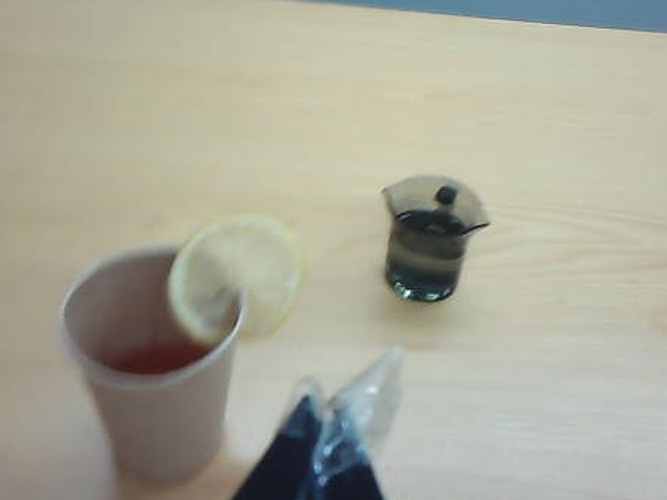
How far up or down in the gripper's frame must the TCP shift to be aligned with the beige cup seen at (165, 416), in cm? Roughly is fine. Down by 15 centimeters.
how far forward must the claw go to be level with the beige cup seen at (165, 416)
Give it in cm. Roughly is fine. 13 centimeters.
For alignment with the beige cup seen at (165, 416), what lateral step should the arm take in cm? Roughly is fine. Left by 8 centimeters.
